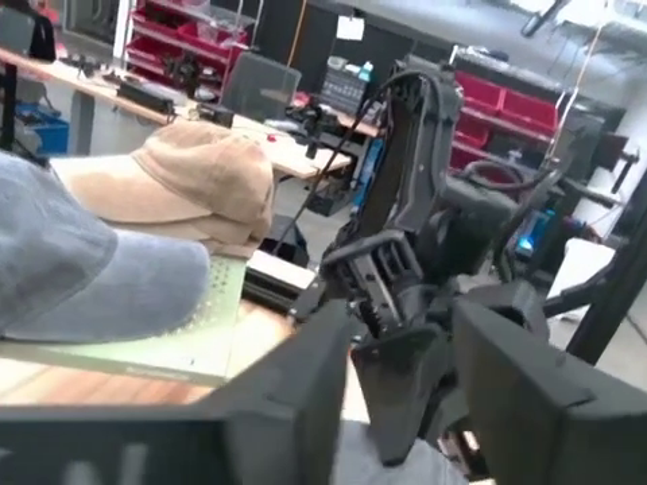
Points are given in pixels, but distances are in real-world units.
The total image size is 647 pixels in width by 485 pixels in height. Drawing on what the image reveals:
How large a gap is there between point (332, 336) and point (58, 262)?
10.85 inches

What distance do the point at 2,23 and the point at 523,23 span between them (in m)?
4.154

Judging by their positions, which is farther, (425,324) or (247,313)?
(247,313)

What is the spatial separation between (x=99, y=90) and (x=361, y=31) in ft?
9.420

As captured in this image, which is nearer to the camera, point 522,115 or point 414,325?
point 414,325

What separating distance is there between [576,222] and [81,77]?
375.1cm

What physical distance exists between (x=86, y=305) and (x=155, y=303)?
47 mm

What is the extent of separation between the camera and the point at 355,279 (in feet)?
0.879

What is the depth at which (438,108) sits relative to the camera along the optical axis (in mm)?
452

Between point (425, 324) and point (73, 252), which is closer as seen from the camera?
point (425, 324)

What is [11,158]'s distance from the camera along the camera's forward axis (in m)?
0.311

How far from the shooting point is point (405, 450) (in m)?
0.203

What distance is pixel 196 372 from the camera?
32.1cm

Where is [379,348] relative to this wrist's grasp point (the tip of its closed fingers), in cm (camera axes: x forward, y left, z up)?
(14.7, -1.3, -4.2)

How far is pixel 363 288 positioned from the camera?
0.267 meters

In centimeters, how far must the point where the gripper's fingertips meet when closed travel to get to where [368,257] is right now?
14.7

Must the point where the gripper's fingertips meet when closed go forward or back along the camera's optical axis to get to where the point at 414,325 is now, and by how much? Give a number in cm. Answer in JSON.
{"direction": "forward", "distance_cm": 14.5}

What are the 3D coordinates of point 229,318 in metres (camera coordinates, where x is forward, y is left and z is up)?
(0.390, 0.081, -0.067)

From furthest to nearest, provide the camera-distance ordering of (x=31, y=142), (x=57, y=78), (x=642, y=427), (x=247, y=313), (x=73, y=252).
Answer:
1. (x=31, y=142)
2. (x=57, y=78)
3. (x=247, y=313)
4. (x=73, y=252)
5. (x=642, y=427)

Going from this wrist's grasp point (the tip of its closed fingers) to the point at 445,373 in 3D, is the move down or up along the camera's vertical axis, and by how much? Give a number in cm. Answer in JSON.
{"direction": "down", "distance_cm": 5.8}

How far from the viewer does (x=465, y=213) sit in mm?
315

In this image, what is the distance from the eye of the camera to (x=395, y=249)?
25.7cm

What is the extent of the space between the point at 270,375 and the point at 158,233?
38.7 centimetres

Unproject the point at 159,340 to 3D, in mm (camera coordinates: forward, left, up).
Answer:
(341, 123, -74)

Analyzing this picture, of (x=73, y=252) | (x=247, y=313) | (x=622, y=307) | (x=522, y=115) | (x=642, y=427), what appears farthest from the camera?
(x=522, y=115)

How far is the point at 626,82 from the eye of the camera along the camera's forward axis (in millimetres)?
4027

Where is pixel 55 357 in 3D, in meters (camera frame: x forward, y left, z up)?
(0.305, 0.177, -0.077)
